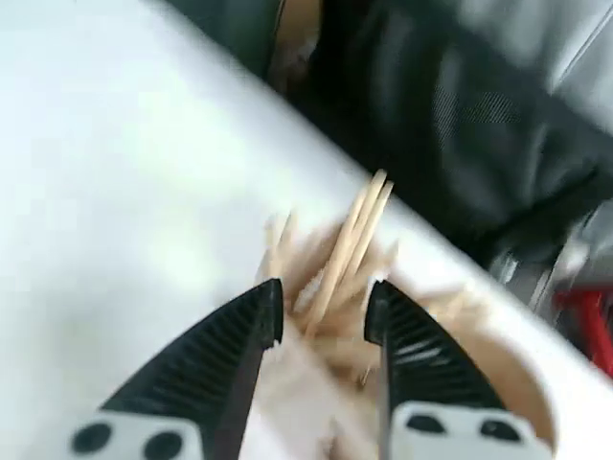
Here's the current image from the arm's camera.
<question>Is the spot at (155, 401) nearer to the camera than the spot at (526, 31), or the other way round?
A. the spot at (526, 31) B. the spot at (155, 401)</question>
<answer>B</answer>
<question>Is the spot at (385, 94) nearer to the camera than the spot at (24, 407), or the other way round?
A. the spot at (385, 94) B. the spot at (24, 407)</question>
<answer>B</answer>
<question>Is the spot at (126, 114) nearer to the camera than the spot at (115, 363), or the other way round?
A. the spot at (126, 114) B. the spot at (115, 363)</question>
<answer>B</answer>
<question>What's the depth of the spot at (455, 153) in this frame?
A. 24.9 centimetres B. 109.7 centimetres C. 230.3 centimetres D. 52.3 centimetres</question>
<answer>D</answer>
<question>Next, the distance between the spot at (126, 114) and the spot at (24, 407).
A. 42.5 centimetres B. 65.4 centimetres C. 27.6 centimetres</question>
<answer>C</answer>
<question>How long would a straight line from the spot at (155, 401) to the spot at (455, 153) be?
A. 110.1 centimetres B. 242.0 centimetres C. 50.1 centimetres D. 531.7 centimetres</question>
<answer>C</answer>
